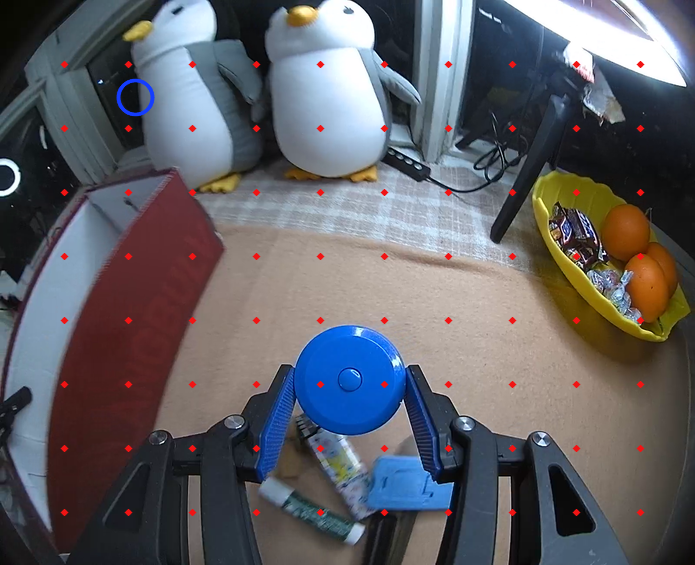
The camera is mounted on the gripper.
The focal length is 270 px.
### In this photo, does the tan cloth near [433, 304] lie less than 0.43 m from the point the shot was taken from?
yes

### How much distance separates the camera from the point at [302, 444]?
I'd estimate 0.156 m.

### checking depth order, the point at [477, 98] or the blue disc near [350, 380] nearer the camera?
The blue disc near [350, 380], by the look of it.

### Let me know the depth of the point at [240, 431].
Around 0.070 m.

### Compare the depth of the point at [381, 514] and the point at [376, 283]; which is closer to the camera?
The point at [381, 514] is closer.

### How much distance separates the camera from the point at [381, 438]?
The depth is 0.158 m.

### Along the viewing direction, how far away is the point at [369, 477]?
About 0.139 m from the camera.

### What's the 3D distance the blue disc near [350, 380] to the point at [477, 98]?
It comes to 0.334 m.

